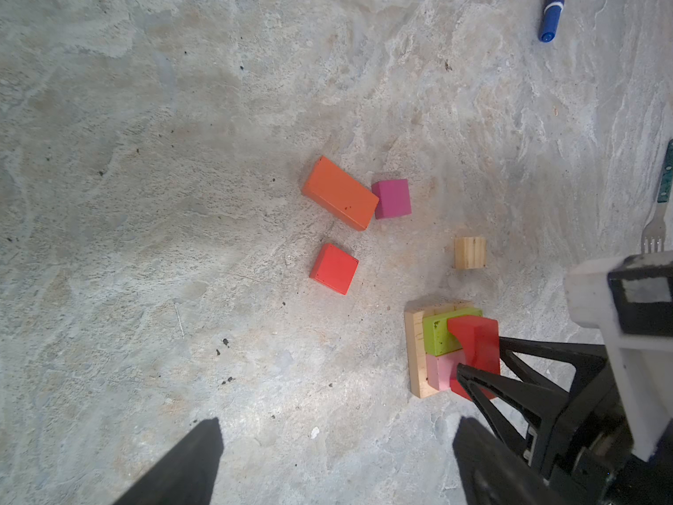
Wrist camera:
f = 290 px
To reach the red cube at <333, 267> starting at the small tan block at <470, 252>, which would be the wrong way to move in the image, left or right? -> Right.
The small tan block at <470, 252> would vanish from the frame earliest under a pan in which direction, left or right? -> Left.
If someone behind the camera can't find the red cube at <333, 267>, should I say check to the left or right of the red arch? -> Left.
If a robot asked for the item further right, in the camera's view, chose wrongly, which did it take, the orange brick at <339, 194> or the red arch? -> The orange brick.
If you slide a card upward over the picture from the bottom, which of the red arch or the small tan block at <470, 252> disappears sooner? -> The red arch.
